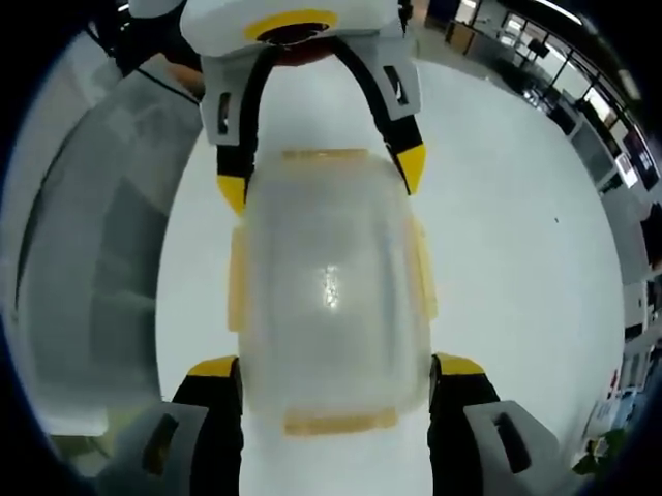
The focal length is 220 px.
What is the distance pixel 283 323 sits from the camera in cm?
11.5

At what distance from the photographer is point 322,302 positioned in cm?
11.9

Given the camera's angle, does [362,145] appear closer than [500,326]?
No

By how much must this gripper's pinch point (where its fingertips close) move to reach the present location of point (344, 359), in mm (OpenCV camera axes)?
(-6, 1, -20)

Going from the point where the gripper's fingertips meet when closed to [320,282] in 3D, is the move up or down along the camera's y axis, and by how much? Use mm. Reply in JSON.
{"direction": "up", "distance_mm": 39}

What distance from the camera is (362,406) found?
3.83 inches

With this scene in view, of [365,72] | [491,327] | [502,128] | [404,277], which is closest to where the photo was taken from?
[365,72]

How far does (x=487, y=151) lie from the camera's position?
0.866 ft

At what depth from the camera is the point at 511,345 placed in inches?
6.82

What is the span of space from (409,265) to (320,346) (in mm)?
71

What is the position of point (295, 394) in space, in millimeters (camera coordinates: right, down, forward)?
(-21, 76, 100)

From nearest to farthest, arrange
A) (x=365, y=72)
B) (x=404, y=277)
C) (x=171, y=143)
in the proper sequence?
(x=365, y=72), (x=404, y=277), (x=171, y=143)

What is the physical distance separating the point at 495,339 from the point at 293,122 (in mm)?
366

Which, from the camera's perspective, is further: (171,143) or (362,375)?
(171,143)

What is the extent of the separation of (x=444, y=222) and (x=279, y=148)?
0.21m

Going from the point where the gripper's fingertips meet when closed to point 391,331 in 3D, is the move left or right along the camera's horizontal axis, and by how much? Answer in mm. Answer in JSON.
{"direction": "right", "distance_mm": 21}

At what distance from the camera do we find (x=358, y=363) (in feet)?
0.35

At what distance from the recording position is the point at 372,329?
0.374 ft

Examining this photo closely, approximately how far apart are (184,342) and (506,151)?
1.790ft

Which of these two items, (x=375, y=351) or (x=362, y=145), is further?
(x=362, y=145)

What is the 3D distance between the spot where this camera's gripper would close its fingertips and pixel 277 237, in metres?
0.08

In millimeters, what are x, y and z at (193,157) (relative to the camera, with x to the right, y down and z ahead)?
(-194, -133, 236)

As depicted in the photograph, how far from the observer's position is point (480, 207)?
0.23 meters

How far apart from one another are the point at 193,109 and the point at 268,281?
1.141 feet

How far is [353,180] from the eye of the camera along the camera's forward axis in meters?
0.14

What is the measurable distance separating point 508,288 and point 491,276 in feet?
0.10

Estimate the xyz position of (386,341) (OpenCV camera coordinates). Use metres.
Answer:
(0.029, 0.049, 0.112)
